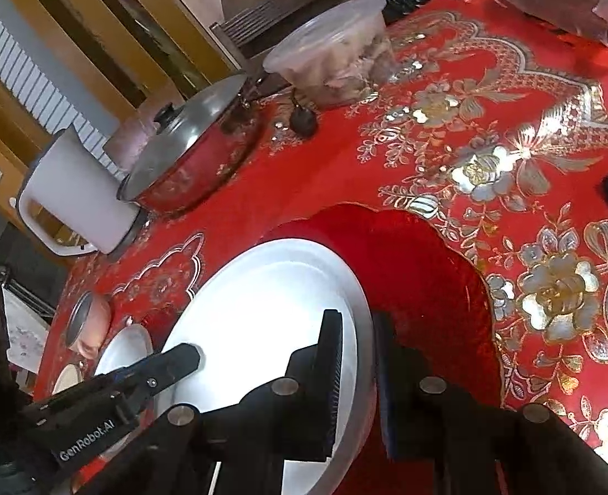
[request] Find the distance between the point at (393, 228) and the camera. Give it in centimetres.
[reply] 17.5
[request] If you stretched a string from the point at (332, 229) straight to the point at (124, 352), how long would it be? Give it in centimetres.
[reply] 24.6
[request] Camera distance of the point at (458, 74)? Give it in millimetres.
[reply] 293
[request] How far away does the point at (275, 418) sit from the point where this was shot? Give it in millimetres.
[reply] 73
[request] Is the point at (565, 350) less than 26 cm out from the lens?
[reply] yes
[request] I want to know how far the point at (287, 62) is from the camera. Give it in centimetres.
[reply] 35.1
